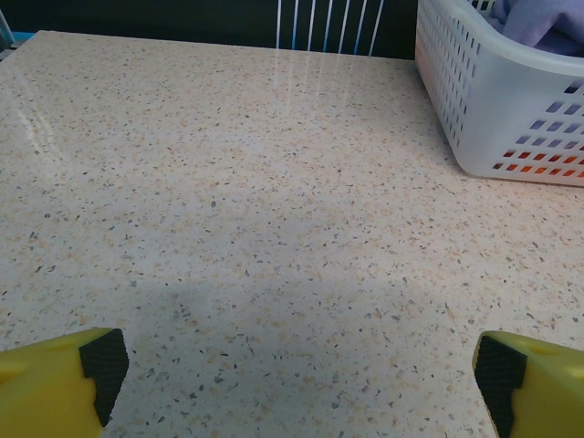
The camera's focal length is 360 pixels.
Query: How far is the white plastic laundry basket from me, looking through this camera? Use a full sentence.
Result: The camera sees the white plastic laundry basket at a depth of 20.4 centimeters.
